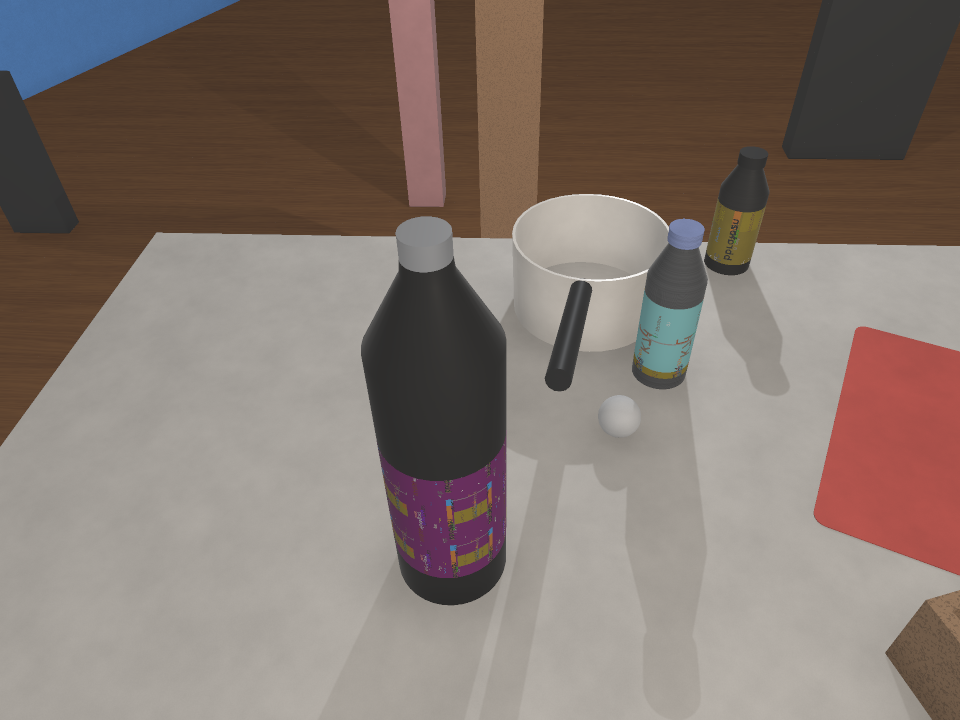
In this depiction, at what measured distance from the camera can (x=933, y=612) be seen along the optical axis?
1.532 feet

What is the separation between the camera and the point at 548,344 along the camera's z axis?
0.78 m

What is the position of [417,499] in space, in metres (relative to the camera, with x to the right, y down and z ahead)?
(-0.041, 0.092, 0.471)

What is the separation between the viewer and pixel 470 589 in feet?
1.80

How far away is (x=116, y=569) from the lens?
589mm

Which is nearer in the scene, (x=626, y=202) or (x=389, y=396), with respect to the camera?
(x=389, y=396)

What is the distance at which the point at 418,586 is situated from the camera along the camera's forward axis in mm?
554

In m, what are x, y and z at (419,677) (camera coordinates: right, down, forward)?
(-0.044, 0.229, 0.518)

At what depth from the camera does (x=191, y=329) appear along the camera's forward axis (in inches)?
32.10

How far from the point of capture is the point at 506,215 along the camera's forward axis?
72.88 inches

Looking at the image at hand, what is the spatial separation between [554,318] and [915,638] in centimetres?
41.5

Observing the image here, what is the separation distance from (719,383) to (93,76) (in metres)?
3.69

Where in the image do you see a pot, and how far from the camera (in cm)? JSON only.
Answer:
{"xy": [586, 252], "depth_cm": 87.8}

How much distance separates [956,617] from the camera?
46.2 centimetres

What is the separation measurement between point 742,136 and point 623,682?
2717 mm

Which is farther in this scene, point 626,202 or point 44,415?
point 626,202

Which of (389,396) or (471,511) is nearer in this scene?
(389,396)

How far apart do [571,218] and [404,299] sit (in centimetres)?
49.7
